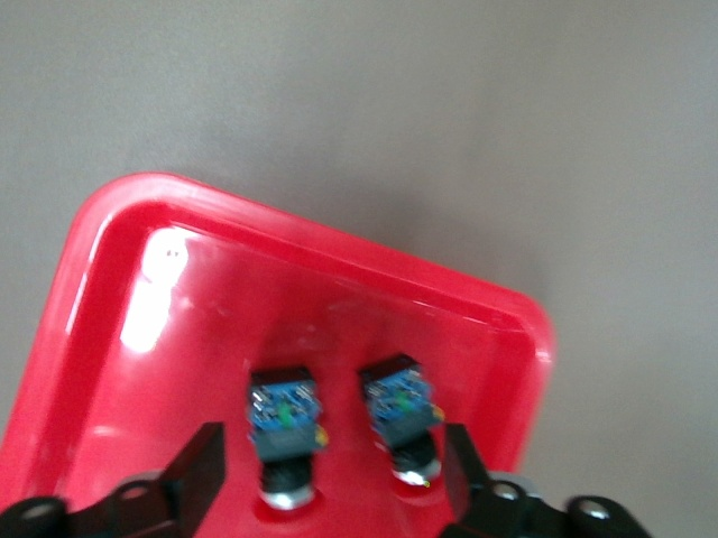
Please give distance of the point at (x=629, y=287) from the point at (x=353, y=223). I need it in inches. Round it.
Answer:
8 inches
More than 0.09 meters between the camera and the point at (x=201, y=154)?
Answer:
Yep
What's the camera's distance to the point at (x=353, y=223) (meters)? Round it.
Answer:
0.25 meters
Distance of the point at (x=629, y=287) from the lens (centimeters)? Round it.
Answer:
31 centimeters
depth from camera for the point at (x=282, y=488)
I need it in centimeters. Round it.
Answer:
21 centimeters
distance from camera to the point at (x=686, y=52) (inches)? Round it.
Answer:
12 inches
